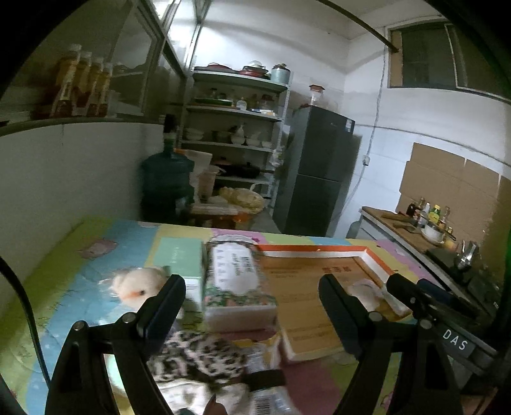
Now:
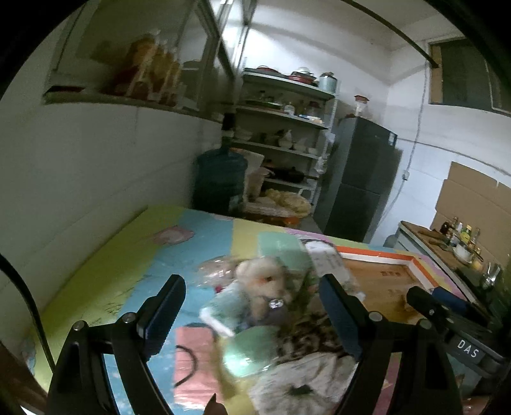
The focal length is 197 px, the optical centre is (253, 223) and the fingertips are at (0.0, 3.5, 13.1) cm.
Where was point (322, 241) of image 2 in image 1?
[237, 242]
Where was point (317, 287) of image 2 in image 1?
[211, 299]
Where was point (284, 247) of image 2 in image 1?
[182, 254]
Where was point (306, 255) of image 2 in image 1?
[208, 261]
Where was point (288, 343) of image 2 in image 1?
[159, 362]
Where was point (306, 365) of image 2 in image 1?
[168, 391]
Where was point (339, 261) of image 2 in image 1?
[251, 265]
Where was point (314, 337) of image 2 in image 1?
[179, 361]
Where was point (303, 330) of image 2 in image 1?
[171, 351]
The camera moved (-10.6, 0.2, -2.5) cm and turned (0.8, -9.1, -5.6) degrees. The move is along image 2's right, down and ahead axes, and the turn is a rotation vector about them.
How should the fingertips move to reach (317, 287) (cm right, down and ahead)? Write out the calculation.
Same point in image 1: (211, 299)
Lens distortion: too large to triangulate
Depth by eye ~ 23.5 cm
Right of the camera ~ 8.2 cm
Down from the camera ~ 8.3 cm
Offset = (right, down, depth) - fingertips = (8.2, 8.3, 23.5) - (0.0, 3.5, 13.1) = (8.2, 4.8, 10.4) cm
Would closing now pinch that exact spot? no
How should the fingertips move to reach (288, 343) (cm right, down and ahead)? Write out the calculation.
Same point in image 1: (159, 362)
Lens distortion: too large to triangulate
Depth by eye ~ 15.8 cm
Right of the camera ~ 3.3 cm
Down from the camera ~ 11.3 cm
Offset = (right, down, depth) - fingertips = (3.3, 11.3, 15.8) - (0.0, 3.5, 13.1) = (3.3, 7.8, 2.7) cm
Would closing now pinch that exact spot? no
